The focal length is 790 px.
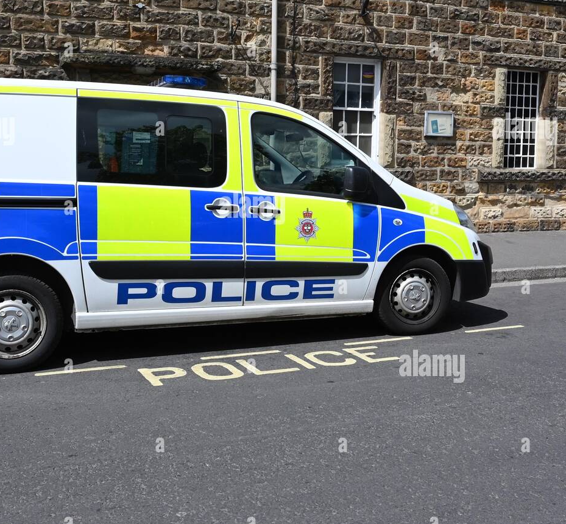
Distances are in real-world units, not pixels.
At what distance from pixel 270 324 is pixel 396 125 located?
7202 mm

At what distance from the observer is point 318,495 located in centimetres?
374

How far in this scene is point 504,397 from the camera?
5.39 m

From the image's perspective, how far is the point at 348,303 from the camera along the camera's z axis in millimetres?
6858

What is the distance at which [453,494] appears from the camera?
3788 mm

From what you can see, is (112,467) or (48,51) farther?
(48,51)

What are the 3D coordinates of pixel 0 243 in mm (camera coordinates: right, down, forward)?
(-2047, -136, 5673)

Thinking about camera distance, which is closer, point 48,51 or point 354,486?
point 354,486

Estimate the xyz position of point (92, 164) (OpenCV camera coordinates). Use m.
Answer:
(-1.43, -0.74, 5.89)

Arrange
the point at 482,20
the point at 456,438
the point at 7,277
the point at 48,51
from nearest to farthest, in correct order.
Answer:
the point at 456,438
the point at 7,277
the point at 48,51
the point at 482,20

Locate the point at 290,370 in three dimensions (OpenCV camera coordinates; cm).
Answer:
(6, 82, 601)

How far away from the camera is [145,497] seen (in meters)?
3.67

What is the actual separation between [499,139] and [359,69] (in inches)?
125

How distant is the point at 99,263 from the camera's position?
595cm

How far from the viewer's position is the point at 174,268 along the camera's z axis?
243 inches

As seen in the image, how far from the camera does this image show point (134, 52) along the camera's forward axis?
38.2 ft

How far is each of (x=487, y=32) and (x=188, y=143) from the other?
33.1ft

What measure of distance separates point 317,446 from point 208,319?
2223 mm

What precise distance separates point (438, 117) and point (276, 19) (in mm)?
3543

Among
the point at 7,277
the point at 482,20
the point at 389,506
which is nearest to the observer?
the point at 389,506

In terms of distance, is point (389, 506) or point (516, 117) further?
point (516, 117)

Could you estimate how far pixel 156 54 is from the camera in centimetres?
1180

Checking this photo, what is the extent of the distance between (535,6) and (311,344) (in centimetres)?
1075
